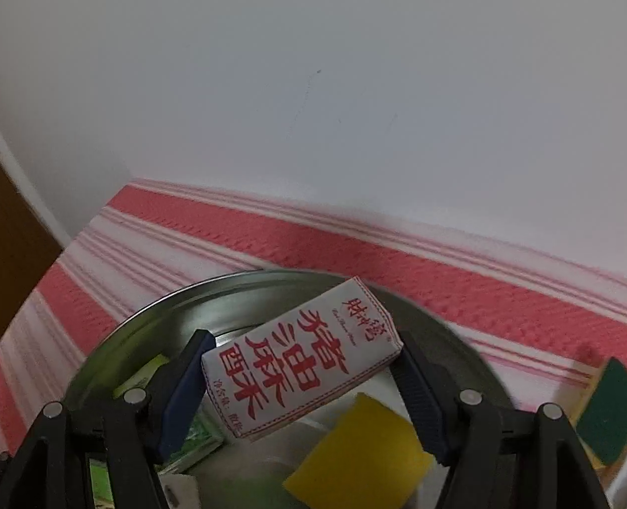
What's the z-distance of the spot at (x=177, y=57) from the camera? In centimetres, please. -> 22.3
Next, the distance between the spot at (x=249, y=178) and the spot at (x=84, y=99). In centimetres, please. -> 30.0
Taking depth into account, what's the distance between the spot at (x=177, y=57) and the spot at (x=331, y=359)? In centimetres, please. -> 28.5
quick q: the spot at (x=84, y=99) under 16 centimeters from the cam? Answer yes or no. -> No.
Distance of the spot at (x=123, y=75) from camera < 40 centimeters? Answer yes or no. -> Yes.
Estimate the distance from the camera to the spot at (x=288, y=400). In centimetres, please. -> 8.9
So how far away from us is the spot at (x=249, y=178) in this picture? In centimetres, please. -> 31.9
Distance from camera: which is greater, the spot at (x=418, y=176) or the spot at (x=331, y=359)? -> spot at (x=418, y=176)
